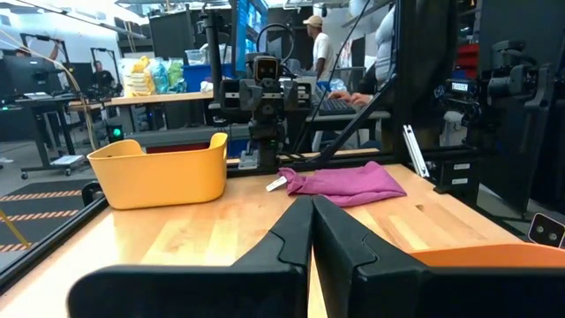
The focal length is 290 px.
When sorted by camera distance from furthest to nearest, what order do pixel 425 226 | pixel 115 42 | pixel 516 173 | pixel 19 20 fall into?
pixel 115 42, pixel 19 20, pixel 516 173, pixel 425 226

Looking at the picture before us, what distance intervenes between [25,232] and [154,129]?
135.7cm

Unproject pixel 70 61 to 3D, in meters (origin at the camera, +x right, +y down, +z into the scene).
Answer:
(-3.450, -1.613, 4.543)

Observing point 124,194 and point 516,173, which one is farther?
point 516,173

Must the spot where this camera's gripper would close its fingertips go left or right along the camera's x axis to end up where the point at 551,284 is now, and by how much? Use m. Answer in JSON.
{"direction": "right", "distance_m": 0.021}

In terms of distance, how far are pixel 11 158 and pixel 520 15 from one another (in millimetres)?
6406

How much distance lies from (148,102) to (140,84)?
15.7 cm

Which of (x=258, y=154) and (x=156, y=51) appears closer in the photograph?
(x=258, y=154)

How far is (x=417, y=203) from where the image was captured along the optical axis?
1.817 ft

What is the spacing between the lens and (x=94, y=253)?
453 millimetres

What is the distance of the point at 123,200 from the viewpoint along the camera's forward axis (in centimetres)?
58.9

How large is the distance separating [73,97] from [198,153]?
15.358 feet

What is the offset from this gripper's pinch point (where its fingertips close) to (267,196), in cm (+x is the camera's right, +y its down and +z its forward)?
(-4.7, 5.8, 52.3)

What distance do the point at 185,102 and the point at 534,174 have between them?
288.1cm

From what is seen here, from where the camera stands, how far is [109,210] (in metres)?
0.609

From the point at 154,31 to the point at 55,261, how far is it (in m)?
2.869

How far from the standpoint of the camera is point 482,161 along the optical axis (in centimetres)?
81.4

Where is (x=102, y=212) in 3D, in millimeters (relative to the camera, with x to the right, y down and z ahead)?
(-386, 107, 601)

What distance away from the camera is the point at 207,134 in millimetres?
2429

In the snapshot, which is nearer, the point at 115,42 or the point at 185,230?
the point at 185,230

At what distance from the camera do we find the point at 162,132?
2.439m

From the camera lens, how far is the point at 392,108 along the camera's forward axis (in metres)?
0.761

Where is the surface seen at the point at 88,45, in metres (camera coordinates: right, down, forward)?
(-3.317, -1.967, 4.782)

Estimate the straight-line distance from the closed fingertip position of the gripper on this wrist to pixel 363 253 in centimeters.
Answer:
4.7

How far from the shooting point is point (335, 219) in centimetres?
8.3

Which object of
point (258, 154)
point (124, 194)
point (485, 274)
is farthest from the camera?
point (258, 154)

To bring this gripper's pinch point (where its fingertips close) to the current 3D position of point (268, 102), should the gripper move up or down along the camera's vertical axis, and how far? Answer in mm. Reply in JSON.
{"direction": "up", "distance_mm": 142}
